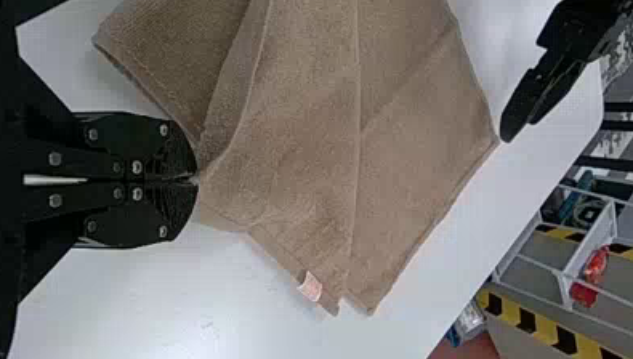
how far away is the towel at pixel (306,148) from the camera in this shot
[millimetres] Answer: 348 mm, roughly.
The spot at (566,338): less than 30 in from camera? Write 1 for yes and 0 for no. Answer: 0
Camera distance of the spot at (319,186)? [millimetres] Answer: Around 363 mm.
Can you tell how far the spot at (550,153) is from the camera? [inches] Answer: It's roughly 25.0 in from the lens.
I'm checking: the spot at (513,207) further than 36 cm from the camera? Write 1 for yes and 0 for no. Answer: 1
